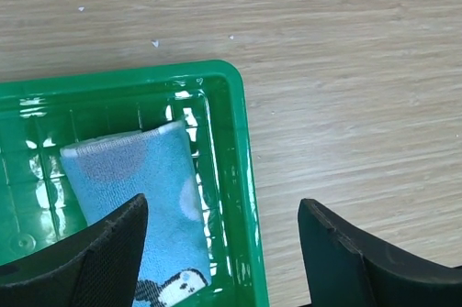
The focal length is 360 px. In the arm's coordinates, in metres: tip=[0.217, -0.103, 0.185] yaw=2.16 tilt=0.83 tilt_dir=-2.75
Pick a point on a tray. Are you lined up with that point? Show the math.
Tray: at (242, 147)
Spot straight below the gripper: (189, 169)
Gap right in the image ≈ 0.036 m
Gap up in the image ≈ 0.018 m
Image right, in the arm's axes = (cos(yaw), sin(yaw)) = (cos(2.16), sin(2.16)) = (-0.556, 0.831)
Image up, in the arm's axes = (-sin(yaw), cos(yaw)) = (-0.831, -0.556)
Move = gap right * image right + gap up * image up = 0.036 * (-0.556, 0.831) + 0.018 * (-0.831, -0.556) = (-0.035, 0.020) m
Target = tip + move = (0.217, -0.103) + (-0.035, 0.020) = (0.182, -0.083) m
Distance to move = sqrt((-0.035)^2 + 0.020^2) = 0.040 m
Lined up (within 0.02 m)? 0.040 >= 0.02, so no
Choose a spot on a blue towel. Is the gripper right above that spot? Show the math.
Blue towel: at (132, 171)
Spot straight below the gripper: (189, 169)
Gap right in the image ≈ -0.042 m
Gap up in the image ≈ 0.002 m
Image right, in the arm's axes = (cos(yaw), sin(yaw)) = (cos(2.16), sin(2.16)) = (-0.556, 0.831)
Image up, in the arm's axes = (-sin(yaw), cos(yaw)) = (-0.831, -0.556)
Move = gap right * image right + gap up * image up = -0.042 * (-0.556, 0.831) + 0.002 * (-0.831, -0.556) = (0.022, -0.036) m
Target = tip + move = (0.217, -0.103) + (0.022, -0.036) = (0.239, -0.139) m
Distance to move = sqrt(0.022^2 + (-0.036)^2) = 0.042 m
Lined up (within 0.02 m)? 0.042 >= 0.02, so no
